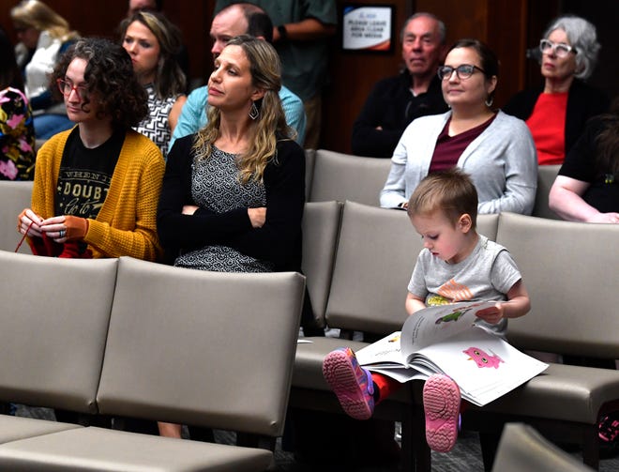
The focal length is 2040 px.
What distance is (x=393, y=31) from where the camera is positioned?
11989 millimetres

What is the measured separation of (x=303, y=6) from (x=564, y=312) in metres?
5.51

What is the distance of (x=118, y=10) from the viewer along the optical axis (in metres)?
14.0

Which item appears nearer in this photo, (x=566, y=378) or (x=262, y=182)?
(x=566, y=378)

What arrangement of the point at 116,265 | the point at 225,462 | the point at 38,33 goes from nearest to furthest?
the point at 225,462 < the point at 116,265 < the point at 38,33

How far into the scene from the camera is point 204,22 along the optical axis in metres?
13.6

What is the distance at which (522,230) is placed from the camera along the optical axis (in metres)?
6.50

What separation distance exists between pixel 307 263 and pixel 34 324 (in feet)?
5.43

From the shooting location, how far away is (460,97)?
24.8ft

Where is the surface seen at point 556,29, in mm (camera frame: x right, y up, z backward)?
(1124, 938, -9257)

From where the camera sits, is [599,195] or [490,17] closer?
[599,195]

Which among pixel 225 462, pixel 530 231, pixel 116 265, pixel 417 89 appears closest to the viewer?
pixel 225 462

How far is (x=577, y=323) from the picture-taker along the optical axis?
6.29m

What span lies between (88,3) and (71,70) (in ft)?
23.5

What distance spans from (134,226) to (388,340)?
1243mm

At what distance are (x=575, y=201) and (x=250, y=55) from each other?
1.32 metres

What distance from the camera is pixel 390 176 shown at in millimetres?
7881

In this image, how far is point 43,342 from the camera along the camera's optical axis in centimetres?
548

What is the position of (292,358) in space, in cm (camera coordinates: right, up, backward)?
(-4, -31, -507)

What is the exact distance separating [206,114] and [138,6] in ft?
14.1

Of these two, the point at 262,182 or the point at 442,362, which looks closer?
the point at 442,362

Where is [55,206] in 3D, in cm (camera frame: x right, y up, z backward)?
(-86, 10, -692)

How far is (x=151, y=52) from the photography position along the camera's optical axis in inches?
349
